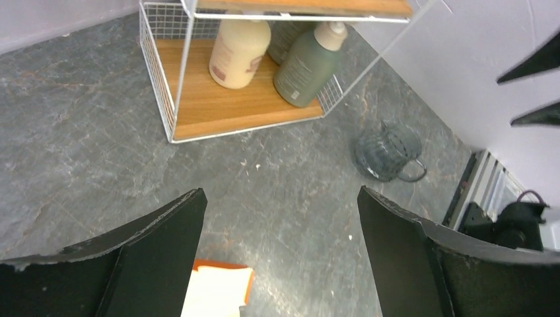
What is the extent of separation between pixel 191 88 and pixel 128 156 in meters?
0.15

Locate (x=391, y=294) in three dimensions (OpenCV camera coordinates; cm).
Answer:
(4.0, 5.0, 10.5)

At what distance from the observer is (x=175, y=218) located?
10.8 cm

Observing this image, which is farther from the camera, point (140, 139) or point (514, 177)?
point (514, 177)

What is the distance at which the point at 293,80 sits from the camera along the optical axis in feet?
1.63

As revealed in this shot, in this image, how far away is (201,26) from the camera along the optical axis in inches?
21.35

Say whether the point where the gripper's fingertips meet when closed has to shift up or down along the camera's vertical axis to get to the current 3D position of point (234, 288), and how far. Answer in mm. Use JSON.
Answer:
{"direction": "down", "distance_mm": 142}

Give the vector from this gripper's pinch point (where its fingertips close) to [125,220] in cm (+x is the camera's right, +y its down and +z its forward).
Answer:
(-20.6, 6.1, 22.1)

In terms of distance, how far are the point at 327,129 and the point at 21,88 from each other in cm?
48.3

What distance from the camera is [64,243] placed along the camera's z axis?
33.5 centimetres

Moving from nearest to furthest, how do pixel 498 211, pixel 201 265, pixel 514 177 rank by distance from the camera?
pixel 201 265 → pixel 498 211 → pixel 514 177

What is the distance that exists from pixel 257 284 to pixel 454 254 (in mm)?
381

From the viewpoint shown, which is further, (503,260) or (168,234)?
(168,234)

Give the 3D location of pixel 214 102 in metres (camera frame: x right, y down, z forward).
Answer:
(-0.118, -0.096, 0.480)

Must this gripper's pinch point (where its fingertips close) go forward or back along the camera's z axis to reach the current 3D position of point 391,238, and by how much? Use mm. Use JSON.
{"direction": "back", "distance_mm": 45}

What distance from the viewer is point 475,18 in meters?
0.63

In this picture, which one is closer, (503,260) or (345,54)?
(503,260)

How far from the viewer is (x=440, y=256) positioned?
0.07 metres

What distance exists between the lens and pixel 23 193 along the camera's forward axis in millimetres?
338

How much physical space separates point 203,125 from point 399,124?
1.155 feet

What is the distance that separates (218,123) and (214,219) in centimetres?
15.6

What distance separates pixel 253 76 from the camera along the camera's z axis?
534 mm

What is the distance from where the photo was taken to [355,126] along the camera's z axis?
612mm

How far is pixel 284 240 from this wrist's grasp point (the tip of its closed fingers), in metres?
0.32

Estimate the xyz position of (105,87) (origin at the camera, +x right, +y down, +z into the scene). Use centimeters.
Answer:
(-27.1, -10.8, 42.7)

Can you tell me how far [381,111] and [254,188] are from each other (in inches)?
14.85

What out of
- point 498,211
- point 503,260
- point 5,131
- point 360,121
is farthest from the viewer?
point 498,211
